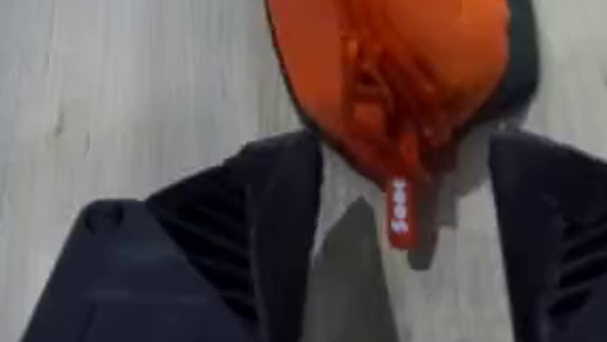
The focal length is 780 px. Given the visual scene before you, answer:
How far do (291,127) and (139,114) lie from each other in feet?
0.187

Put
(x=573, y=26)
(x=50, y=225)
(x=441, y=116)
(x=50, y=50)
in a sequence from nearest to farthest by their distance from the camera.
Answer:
(x=441, y=116)
(x=573, y=26)
(x=50, y=225)
(x=50, y=50)

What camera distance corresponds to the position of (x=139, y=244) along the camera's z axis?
0.148 meters

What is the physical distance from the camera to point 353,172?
24.7 centimetres

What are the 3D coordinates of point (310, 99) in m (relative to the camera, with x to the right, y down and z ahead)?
(0.002, -0.020, 0.220)

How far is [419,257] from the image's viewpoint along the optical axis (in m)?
0.231

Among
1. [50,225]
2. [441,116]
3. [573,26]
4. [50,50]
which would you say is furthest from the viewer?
[50,50]

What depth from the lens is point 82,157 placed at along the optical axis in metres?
0.282

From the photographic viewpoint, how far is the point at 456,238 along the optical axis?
9.01 inches

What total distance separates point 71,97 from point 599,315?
0.724 feet

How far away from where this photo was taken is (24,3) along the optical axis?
31.6 centimetres

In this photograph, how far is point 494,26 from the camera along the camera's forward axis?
0.207 m

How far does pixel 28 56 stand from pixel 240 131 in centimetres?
9.6

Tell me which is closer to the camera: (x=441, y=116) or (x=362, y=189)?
(x=441, y=116)

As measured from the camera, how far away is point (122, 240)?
0.150 metres

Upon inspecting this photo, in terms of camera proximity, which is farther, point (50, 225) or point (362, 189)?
point (50, 225)

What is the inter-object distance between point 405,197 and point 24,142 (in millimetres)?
151

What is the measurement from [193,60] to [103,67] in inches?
1.39

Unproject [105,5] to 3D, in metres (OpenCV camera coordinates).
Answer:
(-0.074, -0.063, 0.302)

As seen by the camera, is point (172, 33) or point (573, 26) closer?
point (573, 26)

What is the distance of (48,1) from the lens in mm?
312

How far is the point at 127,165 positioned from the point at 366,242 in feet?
0.293

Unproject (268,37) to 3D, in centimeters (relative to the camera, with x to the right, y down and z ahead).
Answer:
(-1.2, -4.7, 27.4)
